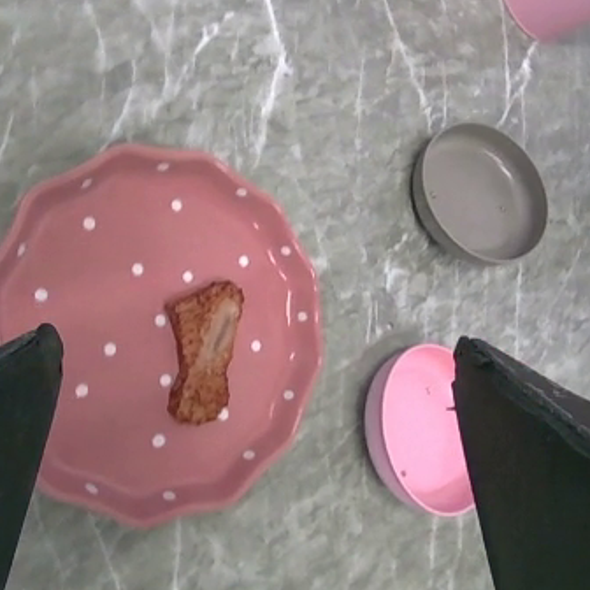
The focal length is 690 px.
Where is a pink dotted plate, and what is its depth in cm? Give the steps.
Position in the image: (146, 223)
Edge pixels: (84, 165), (229, 502)
Size in the image = √((229 - 84)² + (502 - 165)²) = 367 px
Real size ≈ 19.3 cm
Distance from the camera = focal length · real size / size in the image = 690 · 19.3 / 367 = 36.3 cm
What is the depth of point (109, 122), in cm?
37.7
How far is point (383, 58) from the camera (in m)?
0.500
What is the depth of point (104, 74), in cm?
37.7
